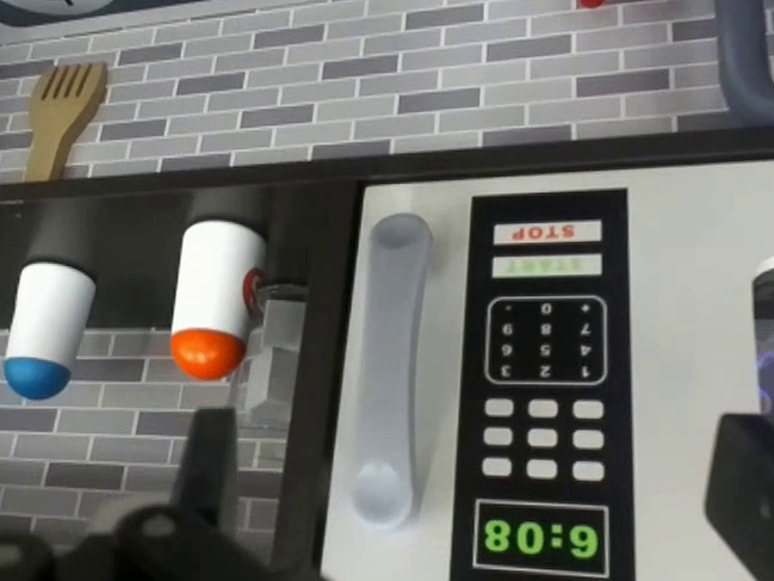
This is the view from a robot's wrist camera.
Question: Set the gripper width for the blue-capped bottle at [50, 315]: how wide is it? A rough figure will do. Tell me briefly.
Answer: The blue-capped bottle at [50, 315]: about 3 centimeters.

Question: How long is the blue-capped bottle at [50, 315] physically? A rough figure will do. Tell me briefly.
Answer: Probably 6 centimeters.

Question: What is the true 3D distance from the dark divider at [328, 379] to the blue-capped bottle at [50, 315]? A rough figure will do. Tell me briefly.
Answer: Roughly 16 centimeters in a straight line.

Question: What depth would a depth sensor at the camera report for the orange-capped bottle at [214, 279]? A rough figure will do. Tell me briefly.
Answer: The camera is 33 centimeters from the orange-capped bottle at [214, 279].

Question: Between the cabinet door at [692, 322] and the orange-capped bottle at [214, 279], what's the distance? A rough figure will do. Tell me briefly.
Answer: The distance is about 17 centimeters.

